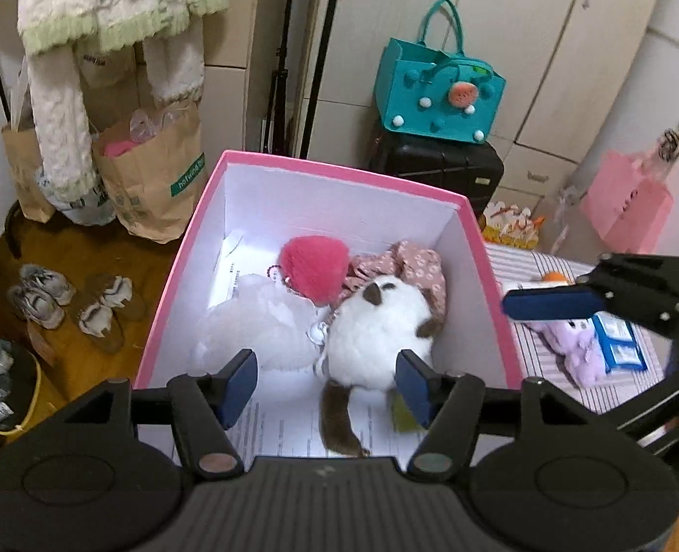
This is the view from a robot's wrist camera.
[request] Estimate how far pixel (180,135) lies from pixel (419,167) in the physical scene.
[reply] approx. 62.8 cm
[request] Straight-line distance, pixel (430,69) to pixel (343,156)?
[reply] approx. 43.5 cm
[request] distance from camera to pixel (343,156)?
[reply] approx. 108.8 cm
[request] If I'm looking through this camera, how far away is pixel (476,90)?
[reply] approx. 73.6 cm
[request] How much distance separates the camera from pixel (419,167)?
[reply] approx. 86.7 cm
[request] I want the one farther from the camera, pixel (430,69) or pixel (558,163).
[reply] pixel (558,163)
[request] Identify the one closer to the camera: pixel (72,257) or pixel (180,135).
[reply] pixel (180,135)
